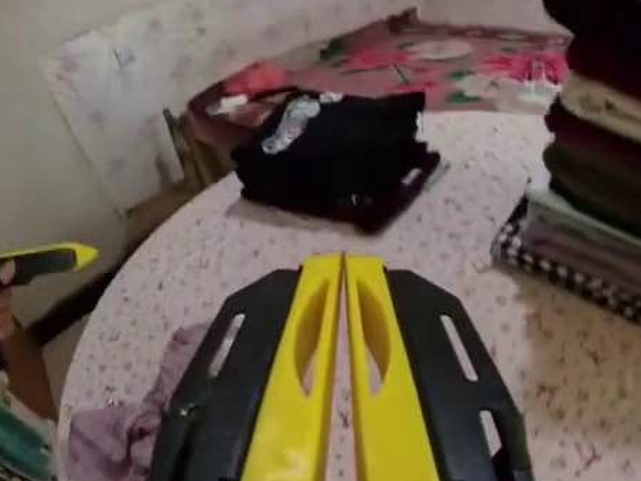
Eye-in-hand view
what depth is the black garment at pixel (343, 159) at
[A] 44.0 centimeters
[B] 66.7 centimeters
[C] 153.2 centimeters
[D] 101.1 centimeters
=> B
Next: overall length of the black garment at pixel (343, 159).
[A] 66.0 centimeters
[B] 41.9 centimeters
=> B
